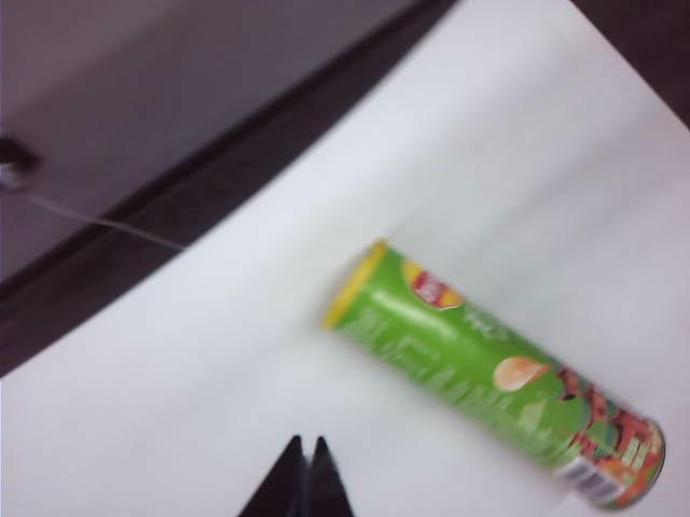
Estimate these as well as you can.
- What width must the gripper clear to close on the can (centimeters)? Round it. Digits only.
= 5
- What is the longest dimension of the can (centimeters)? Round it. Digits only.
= 21
